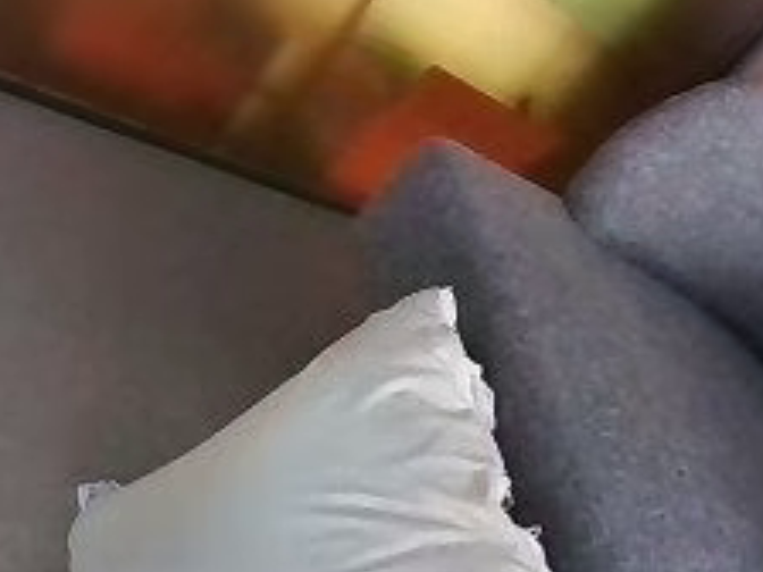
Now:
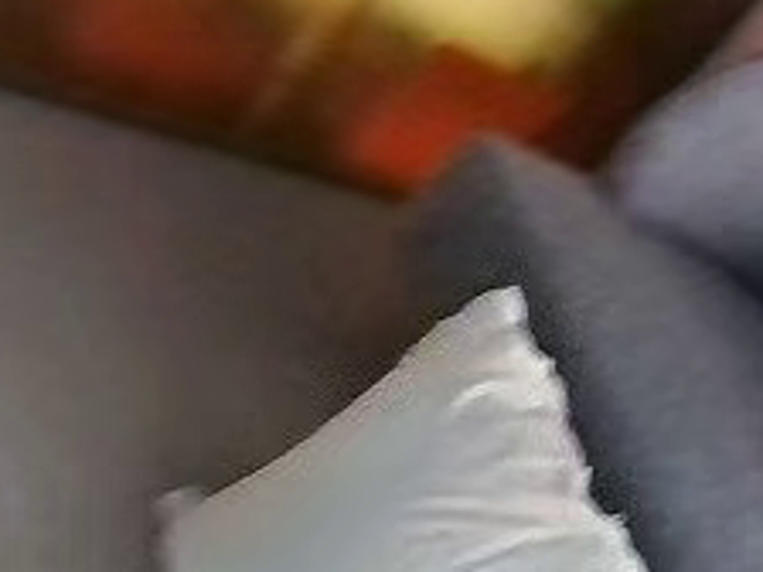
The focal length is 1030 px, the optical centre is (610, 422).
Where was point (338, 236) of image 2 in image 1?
[314, 256]
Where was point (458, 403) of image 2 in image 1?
[374, 398]
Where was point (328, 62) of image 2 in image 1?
[312, 81]
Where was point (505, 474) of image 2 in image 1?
[418, 474]
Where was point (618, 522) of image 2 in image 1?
[531, 533]
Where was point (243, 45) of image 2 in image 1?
[224, 58]
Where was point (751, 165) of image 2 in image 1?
[722, 191]
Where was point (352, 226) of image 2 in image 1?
[330, 247]
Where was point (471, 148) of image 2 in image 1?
[428, 153]
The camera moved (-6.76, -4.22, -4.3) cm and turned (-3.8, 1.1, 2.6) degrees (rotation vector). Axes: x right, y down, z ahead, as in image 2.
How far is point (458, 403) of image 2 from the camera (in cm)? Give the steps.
Match in image 1: (374, 398)
Lens distortion: small
Without the rotation = (374, 398) rotated by (3.8, -1.1, -2.6) degrees = (350, 340)
Parallax in x = 350 - 458 = -108 px
Pixels from centre = 350 - 610 = -260 px
Depth = (focal length * move right - pixels from centre * move ahead) / parallax = (1030 * (-6.76) - (-260) * (-4.3)) / (-108) = (-6962.8 - 1118) / (-108) = -8080.8 / (-108) = 74.8 cm
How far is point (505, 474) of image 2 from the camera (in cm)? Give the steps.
Match in image 1: (418, 474)
Lens distortion: small
Without the rotation = (418, 474) rotated by (3.8, -1.1, -2.6) degrees = (399, 415)
Parallax in x = 399 - 505 = -106 px
Pixels from centre = 399 - 610 = -211 px
Depth = (focal length * move right - pixels from centre * move ahead) / parallax = (1030 * (-6.76) - (-211) * (-4.3)) / (-106) = (-6962.8 - 907.3) / (-106) = -7870.1 / (-106) = 74.2 cm
